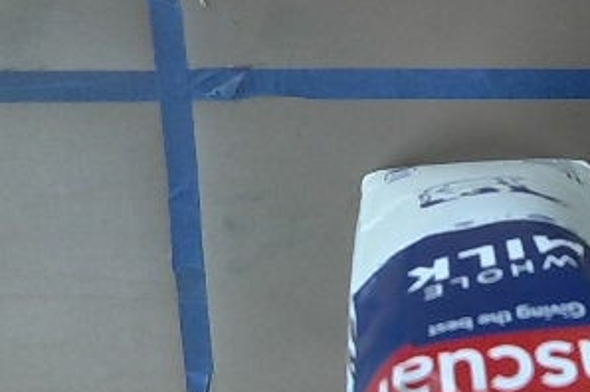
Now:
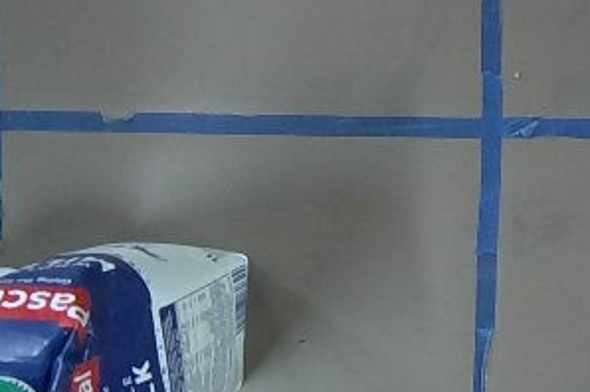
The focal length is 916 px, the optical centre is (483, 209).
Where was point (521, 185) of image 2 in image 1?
[229, 169]
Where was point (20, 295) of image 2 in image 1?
moved
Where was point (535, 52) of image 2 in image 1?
out of view
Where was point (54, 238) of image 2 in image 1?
out of view
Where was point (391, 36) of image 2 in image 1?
out of view
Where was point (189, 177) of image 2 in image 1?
out of view
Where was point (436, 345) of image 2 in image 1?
out of view
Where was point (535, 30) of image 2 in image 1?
out of view
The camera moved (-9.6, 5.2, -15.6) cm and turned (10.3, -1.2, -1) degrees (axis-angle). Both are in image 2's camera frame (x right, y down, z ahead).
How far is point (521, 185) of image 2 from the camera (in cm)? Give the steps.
Match in image 1: (229, 169)
Lens distortion: small
Without the rotation = (229, 169) rotated by (-10.3, 1.2, 1) degrees = (247, 330)
Shift in x = 247 − 521 = -274 px
Pixels from centre = 247 − 483 = -236 px
Depth = (focal length × move right − pixels from centre × move ahead) ÷ shift = (916 × (-9.6) − (-236) × (-15.6)) ÷ (-274) = (-8793.6 − 3681.6) ÷ (-274) = -12475.2 ÷ (-274) = 45.5 cm
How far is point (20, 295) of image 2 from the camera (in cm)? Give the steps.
Match in image 1: it moved, so can't triangulate
Depth by eye ≈ 29.3 cm
